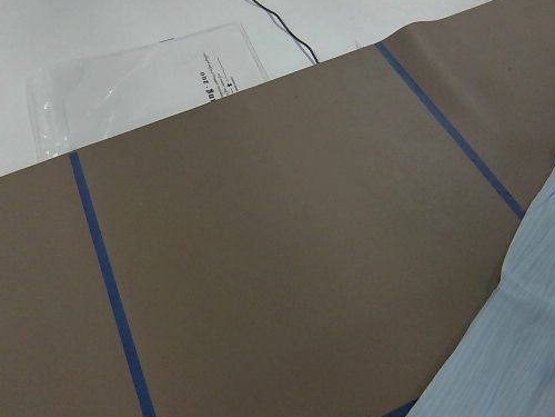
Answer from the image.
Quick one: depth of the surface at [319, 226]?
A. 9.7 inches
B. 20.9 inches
B. 20.9 inches
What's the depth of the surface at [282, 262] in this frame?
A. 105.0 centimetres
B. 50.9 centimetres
B. 50.9 centimetres
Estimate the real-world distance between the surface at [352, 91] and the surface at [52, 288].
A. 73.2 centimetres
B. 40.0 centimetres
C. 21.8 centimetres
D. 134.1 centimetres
B. 40.0 centimetres
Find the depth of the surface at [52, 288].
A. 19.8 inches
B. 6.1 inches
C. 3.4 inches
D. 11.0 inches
A. 19.8 inches
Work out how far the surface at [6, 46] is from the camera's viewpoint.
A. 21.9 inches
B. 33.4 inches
B. 33.4 inches
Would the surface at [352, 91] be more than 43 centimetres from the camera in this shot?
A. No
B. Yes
B. Yes
